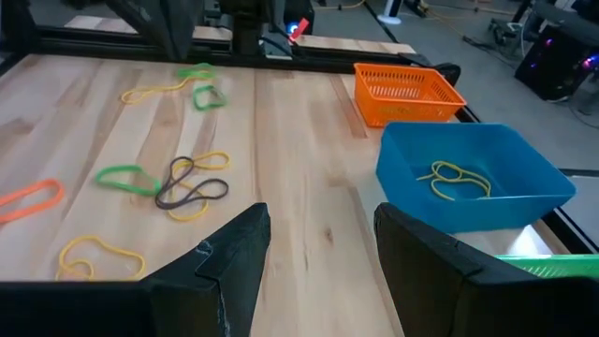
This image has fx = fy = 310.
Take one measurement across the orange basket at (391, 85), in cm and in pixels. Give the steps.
Physical span ≈ 15.9 cm
Edges: (355, 95), (460, 95)
Span in pixels = 460 - 355 = 105 px
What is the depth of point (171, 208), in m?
0.315
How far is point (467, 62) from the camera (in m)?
3.077
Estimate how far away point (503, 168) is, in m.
0.403
